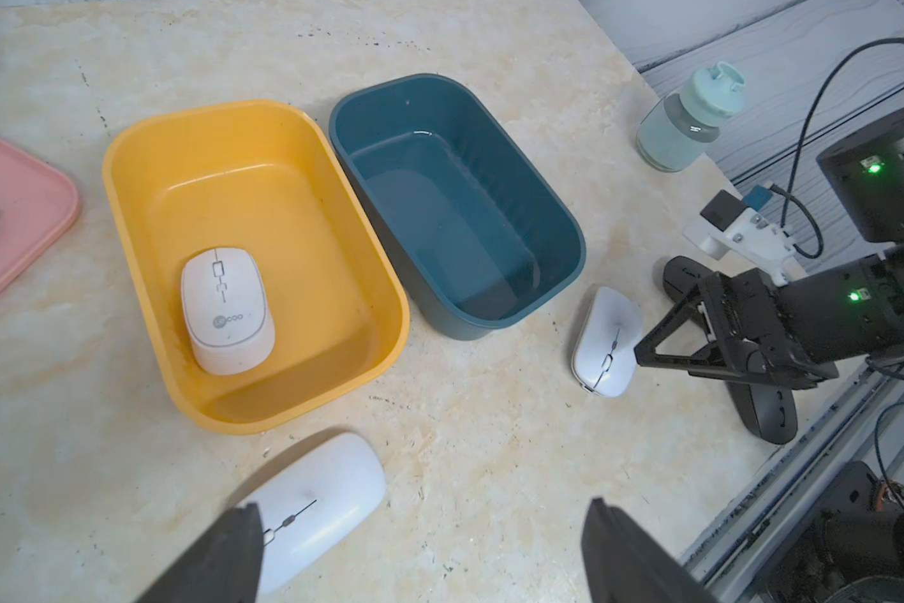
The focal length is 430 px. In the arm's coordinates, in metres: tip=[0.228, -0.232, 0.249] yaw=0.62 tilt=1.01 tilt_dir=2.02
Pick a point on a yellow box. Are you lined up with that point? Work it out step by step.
Yellow box: at (224, 175)
Spot straight below the gripper: (319, 526)
Gap right in the image ≈ -0.110 m
Gap up in the image ≈ 0.258 m
Image right, in the arm's axes = (cos(yaw), sin(yaw)) = (cos(0.62), sin(0.62)) = (0.814, 0.581)
Image up, in the arm's axes = (-sin(yaw), cos(yaw)) = (-0.581, 0.814)
Move = gap right · image right + gap up · image up = -0.110 · (0.814, 0.581) + 0.258 · (-0.581, 0.814) = (-0.239, 0.146) m
New position = tip + move = (0.228, -0.232) + (-0.239, 0.146) = (-0.011, -0.086) m
Length of the move = √((-0.239)² + 0.146²) = 0.280 m
Lined up (within 0.02 m)? 0.280 ≥ 0.02, so no
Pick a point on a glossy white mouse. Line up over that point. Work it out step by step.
Glossy white mouse: at (326, 491)
Spot straight below the gripper: (319, 526)
Gap right in the image ≈ 0.003 m
Gap up in the image ≈ 0.019 m
Image right, in the arm's axes = (cos(yaw), sin(yaw)) = (cos(0.62), sin(0.62)) = (0.814, 0.581)
Image up, in the arm's axes = (-sin(yaw), cos(yaw)) = (-0.581, 0.814)
Move = gap right · image right + gap up · image up = 0.003 · (0.814, 0.581) + 0.019 · (-0.581, 0.814) = (-0.009, 0.017) m
New position = tip + move = (0.228, -0.232) + (-0.009, 0.017) = (0.219, -0.215) m
Length of the move = √((-0.009)² + 0.017²) = 0.019 m
Lined up before the move (within 0.02 m)? 0.019 < 0.02, so yes
